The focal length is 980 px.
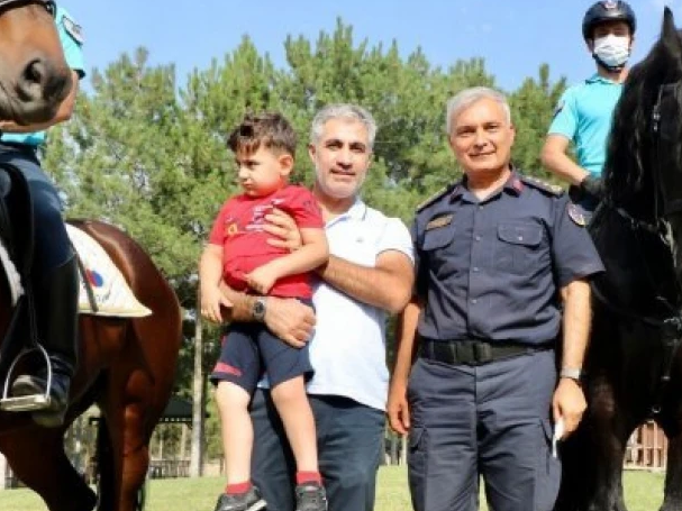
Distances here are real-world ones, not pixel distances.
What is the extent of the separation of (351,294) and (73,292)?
1270 millimetres

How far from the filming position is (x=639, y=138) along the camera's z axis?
420 cm

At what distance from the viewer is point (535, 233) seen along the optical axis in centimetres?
366

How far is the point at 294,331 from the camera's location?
350 cm

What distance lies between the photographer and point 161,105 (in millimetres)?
35639

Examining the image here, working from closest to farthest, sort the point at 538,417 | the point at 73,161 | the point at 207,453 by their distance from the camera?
the point at 538,417, the point at 73,161, the point at 207,453

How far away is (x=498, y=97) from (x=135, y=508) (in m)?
3.64

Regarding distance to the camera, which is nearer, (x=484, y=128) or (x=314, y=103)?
(x=484, y=128)

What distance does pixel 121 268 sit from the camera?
20.2 feet

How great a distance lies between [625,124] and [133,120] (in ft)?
103

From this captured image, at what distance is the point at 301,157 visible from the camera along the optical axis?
97.5 feet

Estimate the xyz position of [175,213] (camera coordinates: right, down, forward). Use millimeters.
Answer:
(-5139, -1299, 31634)

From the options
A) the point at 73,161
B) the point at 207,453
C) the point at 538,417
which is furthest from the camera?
the point at 207,453

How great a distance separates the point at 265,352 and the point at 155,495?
616 inches

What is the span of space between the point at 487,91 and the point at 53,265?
1.89m

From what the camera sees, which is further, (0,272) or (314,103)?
(314,103)

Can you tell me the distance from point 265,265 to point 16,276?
0.98m

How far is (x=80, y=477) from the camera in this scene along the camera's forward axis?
5.99 meters

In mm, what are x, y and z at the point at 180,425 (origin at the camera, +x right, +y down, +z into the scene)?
(-7836, 8354, 49262)

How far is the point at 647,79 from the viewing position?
4.23 m

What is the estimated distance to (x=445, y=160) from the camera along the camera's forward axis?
3330 centimetres

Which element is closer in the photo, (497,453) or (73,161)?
(497,453)

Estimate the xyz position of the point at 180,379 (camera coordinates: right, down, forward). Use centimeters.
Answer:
(-593, 461, 3733)
